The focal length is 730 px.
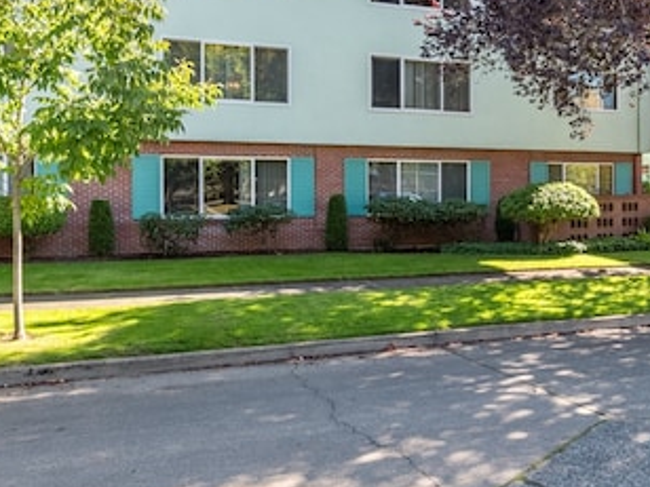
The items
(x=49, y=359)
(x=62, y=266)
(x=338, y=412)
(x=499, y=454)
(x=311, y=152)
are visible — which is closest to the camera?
(x=499, y=454)

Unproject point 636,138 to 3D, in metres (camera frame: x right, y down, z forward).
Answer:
(9.85, -3.32, 22.03)

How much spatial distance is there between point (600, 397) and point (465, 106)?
15.5 meters

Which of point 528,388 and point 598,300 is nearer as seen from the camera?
point 528,388

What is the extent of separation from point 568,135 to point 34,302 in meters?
15.5

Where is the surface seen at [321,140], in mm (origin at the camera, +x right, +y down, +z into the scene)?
(-42, -2772, 19475)

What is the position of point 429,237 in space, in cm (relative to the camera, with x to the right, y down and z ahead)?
(294, -19, 2020)

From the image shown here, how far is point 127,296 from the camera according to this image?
12857mm

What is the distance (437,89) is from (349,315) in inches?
475

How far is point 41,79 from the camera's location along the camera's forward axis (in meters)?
8.58

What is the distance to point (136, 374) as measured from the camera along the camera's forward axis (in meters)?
8.04

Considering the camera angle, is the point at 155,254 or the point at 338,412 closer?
the point at 338,412

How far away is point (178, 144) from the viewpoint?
1852 centimetres

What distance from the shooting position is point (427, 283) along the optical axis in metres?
14.3

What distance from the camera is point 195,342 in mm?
8655

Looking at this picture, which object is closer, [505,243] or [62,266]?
[62,266]

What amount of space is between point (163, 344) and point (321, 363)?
1.79 meters

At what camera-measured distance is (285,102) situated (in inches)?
755

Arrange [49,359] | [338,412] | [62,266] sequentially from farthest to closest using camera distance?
[62,266] > [49,359] > [338,412]

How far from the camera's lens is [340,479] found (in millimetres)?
4717

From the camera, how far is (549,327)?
9.72 m

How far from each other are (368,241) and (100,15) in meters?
12.4

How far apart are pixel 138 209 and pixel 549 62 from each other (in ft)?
35.0
